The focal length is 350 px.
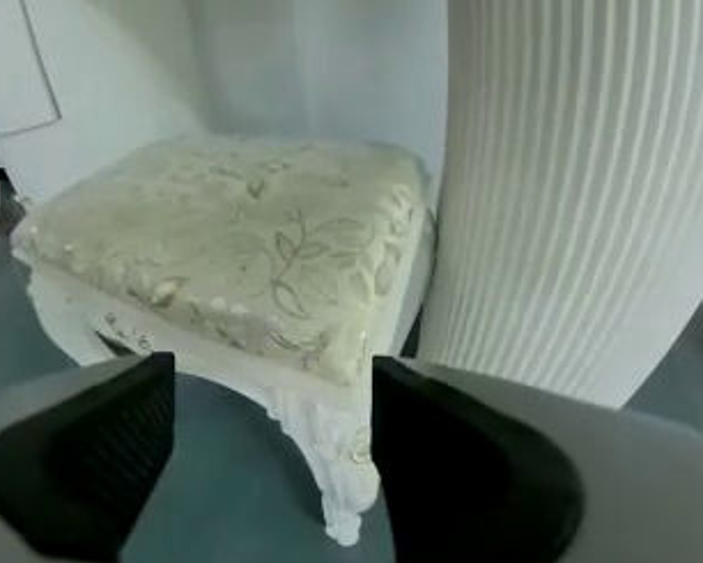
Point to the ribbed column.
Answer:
(598, 33)

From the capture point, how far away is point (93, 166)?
0.383 m

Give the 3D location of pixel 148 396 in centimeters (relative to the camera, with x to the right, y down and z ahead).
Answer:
(-5.0, 3.2, 8.2)

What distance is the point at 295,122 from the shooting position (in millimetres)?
727

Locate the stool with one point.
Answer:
[244,230]

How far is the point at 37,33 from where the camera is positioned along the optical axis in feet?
0.771

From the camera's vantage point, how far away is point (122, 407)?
0.071 metres

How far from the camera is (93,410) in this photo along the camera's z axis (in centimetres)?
6.1

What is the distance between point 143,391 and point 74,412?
0.072ft

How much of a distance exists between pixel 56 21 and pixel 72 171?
213mm

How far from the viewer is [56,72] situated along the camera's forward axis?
27.9cm

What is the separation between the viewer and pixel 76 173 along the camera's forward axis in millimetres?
377

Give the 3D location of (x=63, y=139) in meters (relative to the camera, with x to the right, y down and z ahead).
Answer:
(-0.389, -0.175, 0.339)

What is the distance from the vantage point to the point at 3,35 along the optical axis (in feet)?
0.702
